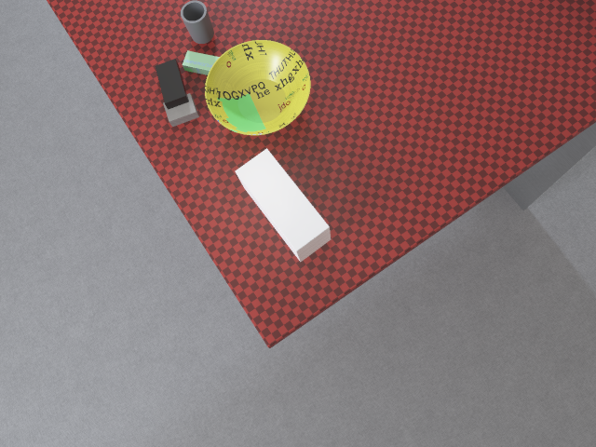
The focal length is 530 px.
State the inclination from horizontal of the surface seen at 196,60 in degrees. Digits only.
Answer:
0
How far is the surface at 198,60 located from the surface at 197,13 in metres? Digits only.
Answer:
0.099
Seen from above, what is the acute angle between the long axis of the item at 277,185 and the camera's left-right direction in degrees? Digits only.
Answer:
54
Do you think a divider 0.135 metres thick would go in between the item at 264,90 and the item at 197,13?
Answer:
no
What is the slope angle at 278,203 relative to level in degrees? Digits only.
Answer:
0
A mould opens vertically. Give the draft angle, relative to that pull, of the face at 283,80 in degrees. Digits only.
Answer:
50
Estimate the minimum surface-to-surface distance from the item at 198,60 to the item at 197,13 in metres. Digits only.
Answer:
0.031
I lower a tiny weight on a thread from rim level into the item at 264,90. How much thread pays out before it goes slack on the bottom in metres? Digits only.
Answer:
0.054
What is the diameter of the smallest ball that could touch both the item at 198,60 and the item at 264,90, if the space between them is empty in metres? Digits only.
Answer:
0.027
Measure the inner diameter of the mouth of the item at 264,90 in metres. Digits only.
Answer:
0.192
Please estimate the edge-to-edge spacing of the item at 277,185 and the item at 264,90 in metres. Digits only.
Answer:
0.039
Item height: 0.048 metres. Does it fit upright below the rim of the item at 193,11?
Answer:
yes
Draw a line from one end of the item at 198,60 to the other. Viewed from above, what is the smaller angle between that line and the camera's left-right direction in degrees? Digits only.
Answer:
16
